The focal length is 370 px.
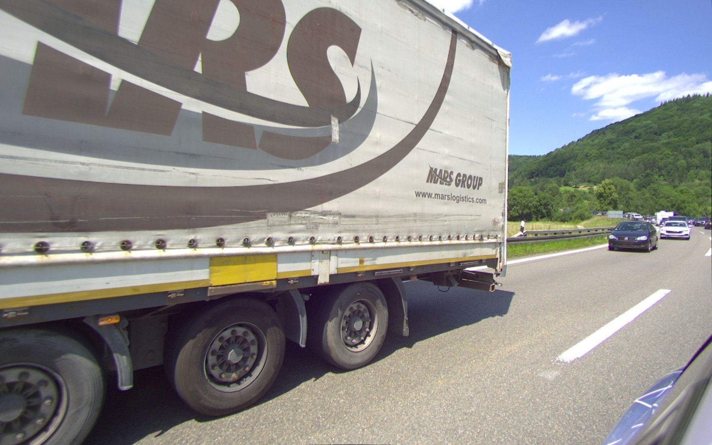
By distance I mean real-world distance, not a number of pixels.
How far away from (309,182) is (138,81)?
4.65ft

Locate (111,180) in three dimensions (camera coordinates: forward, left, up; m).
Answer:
(2.23, 1.45, 0.22)

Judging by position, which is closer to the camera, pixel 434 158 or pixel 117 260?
pixel 117 260

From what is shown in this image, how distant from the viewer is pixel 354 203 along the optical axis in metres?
3.56

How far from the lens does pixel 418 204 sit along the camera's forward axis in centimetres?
420

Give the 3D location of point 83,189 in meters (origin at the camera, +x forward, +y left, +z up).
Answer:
(2.13, 1.55, 0.16)

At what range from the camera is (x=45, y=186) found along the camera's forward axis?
2021mm

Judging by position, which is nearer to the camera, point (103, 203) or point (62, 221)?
point (62, 221)

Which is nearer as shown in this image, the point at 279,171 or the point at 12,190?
the point at 12,190

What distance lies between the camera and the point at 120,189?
227 cm

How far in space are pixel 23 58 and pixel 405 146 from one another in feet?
10.3

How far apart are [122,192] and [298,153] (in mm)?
1331

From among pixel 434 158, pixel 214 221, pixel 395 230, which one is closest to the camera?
pixel 214 221

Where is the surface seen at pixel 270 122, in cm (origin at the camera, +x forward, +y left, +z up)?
(294, 64, 74)

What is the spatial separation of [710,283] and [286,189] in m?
10.6

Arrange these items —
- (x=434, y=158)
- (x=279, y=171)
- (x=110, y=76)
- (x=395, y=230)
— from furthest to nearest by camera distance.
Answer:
(x=434, y=158)
(x=395, y=230)
(x=279, y=171)
(x=110, y=76)

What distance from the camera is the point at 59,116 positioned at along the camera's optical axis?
206 cm

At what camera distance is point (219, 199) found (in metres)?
2.67

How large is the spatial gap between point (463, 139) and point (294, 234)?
2779 mm

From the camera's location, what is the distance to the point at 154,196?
2395 mm

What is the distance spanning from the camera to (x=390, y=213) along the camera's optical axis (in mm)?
3880

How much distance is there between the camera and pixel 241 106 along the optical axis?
2.75 m

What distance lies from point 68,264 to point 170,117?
3.44ft
